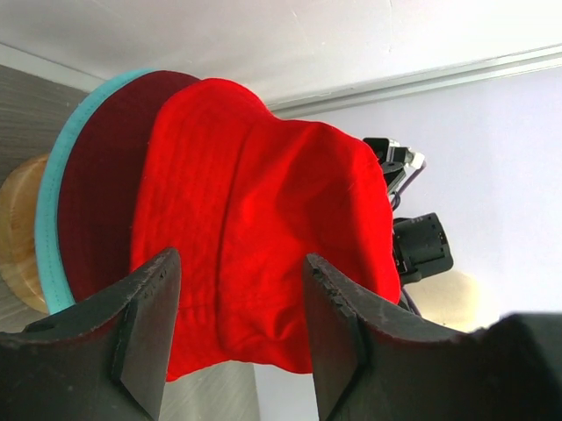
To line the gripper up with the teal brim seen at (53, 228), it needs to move four inches left.
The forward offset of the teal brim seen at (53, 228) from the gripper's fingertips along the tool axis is two inches.
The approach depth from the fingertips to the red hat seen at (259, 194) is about three inches.
